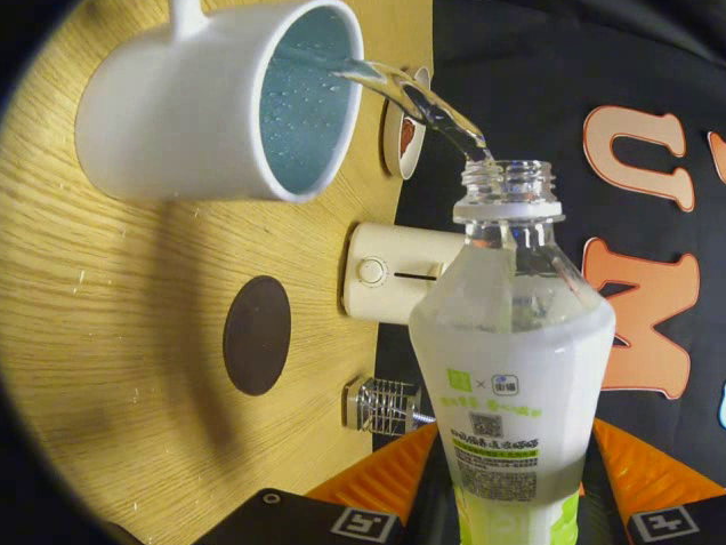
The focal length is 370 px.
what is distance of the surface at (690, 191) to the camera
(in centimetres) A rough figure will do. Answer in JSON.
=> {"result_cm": 56}
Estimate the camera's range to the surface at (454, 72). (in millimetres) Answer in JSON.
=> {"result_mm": 699}
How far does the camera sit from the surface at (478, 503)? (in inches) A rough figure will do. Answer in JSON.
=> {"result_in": 4}
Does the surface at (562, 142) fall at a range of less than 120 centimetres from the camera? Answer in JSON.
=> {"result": true}
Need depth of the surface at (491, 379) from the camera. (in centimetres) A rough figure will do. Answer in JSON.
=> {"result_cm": 8}
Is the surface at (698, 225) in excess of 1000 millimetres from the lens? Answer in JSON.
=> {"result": false}
